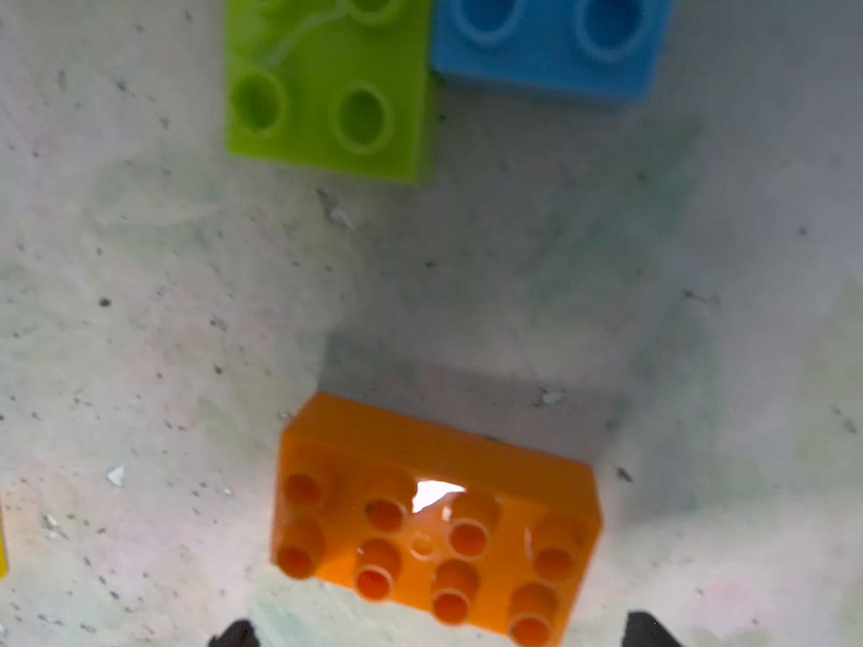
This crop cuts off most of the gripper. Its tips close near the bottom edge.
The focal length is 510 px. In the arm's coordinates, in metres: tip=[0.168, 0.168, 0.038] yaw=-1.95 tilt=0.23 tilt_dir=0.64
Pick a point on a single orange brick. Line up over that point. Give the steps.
Single orange brick: at (434, 545)
Going straight down, the gripper lands at: (439, 606)
Offset right in the picture: about -0.002 m
Offset up in the picture: about 0.012 m
Picture right, in the arm's axes = (cos(yaw), sin(yaw)) = (cos(-1.95), sin(-1.95)) = (-0.370, -0.929)
Picture up, in the arm's axes = (-sin(yaw), cos(yaw)) = (0.929, -0.370)
Move = offset right * picture right + offset up * picture up = -0.002 * (-0.370, -0.929) + 0.012 * (0.929, -0.370) = (0.012, -0.003) m
Goal = tip + move = (0.168, 0.168) + (0.012, -0.003) = (0.180, 0.165) m
Length of the move = sqrt(0.012^2 + (-0.003)^2) = 0.012 m
Lined up already (within 0.02 m)? 0.012 < 0.02, so yes
